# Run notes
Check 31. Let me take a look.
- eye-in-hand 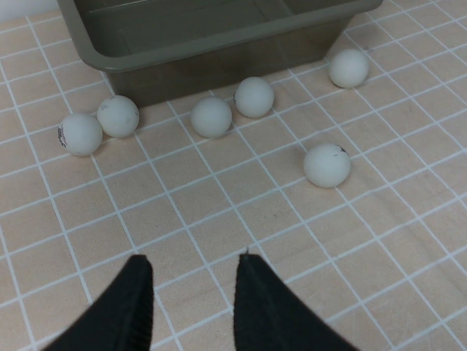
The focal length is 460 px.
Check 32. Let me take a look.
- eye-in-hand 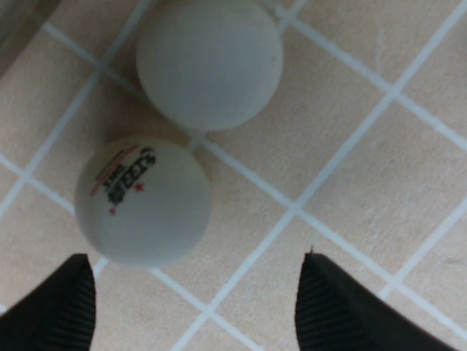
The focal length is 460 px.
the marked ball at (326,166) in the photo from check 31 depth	15.8 inches
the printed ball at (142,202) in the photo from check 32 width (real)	1.6 inches
